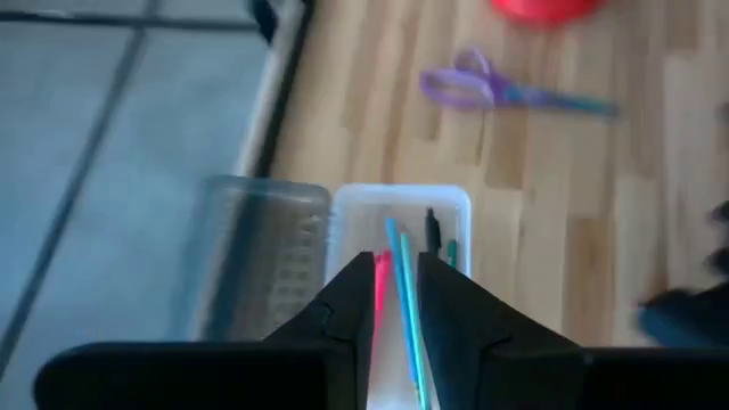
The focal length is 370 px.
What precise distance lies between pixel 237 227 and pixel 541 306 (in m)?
0.309

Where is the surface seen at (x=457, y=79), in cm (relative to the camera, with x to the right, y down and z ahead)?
(10.3, -14.8, 42.0)

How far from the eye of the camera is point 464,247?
364mm

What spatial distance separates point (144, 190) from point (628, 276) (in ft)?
5.569

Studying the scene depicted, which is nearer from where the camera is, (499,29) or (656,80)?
(656,80)

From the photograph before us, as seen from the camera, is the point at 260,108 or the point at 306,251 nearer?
the point at 306,251

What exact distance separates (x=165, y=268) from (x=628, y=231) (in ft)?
4.907

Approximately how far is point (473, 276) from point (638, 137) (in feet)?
0.723

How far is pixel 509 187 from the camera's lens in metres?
0.379

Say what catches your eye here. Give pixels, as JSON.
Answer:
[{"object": "pink-red marker", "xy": [382, 285]}]

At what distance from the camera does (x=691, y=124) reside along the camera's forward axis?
1.192ft

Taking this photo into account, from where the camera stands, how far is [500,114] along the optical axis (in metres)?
0.405

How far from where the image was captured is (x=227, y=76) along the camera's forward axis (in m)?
1.662

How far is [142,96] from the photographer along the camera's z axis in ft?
5.632

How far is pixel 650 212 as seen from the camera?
34.6 cm

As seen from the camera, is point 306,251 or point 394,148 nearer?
point 306,251

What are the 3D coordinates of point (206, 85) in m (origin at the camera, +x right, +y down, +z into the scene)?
(-0.729, -0.557, 1.669)

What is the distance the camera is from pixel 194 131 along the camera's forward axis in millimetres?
1600
